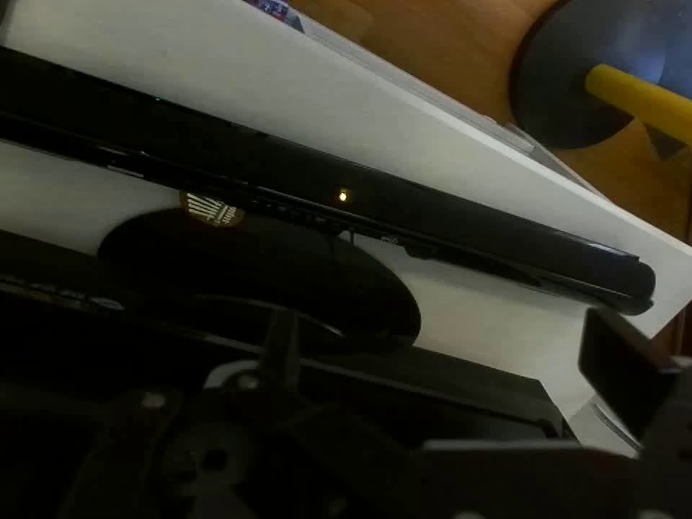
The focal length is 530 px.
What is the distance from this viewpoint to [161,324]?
1.668 feet

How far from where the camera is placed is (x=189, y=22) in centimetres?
48.2

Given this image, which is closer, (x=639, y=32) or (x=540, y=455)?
(x=540, y=455)

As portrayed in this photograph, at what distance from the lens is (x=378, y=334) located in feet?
2.261

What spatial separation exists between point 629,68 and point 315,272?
3.272 feet

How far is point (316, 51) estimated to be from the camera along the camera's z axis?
51.1 centimetres

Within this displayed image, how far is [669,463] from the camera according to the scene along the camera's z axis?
8.3 centimetres

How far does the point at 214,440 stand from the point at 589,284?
590 mm

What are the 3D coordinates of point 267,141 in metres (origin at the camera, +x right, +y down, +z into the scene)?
(-0.075, -0.113, 0.505)

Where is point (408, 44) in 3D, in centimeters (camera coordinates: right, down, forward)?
(13.5, -46.7, 115.1)

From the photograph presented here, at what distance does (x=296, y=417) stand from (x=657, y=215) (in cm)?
171.3

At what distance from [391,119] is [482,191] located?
14.5cm

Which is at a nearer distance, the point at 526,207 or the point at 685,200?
the point at 526,207

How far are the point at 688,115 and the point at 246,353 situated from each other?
2.750 feet

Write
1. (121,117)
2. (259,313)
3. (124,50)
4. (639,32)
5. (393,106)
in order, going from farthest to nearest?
(639,32), (259,313), (393,106), (124,50), (121,117)

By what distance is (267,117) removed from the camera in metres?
0.539

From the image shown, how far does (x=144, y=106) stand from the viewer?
468 millimetres

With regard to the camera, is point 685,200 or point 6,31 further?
point 685,200

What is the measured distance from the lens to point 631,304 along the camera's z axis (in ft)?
2.129

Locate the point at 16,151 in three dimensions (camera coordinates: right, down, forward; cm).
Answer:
(-32.5, -10.7, 52.2)

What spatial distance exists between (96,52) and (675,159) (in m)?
1.486

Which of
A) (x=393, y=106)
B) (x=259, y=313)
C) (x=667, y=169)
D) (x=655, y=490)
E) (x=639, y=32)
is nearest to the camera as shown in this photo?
(x=655, y=490)

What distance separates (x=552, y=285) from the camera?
613 millimetres
